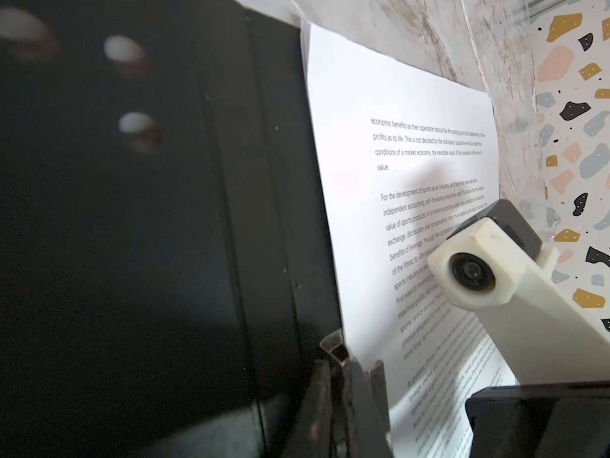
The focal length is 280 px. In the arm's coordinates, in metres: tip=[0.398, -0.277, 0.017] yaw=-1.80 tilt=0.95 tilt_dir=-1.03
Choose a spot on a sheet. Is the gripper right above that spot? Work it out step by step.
Sheet: pixel (399, 132)
Spot straight below the gripper: (329, 379)
Offset right in the picture ≈ 0.047 m
Offset up in the picture ≈ 0.099 m
Picture right, in the arm's axes = (cos(yaw), sin(yaw)) = (cos(-1.80), sin(-1.80)) = (-0.227, -0.974)
Picture up, in the arm's axes = (-sin(yaw), cos(yaw)) = (0.974, -0.227)
Move = offset right × picture right + offset up × picture up = 0.047 × (-0.227, -0.974) + 0.099 × (0.974, -0.227) = (0.086, -0.068) m
Target = tip + move = (0.398, -0.277) + (0.086, -0.068) = (0.484, -0.345) m
Distance to move = √(0.086² + (-0.068)²) = 0.110 m
Lined up (within 0.02 m)? 0.110 ≥ 0.02, so no
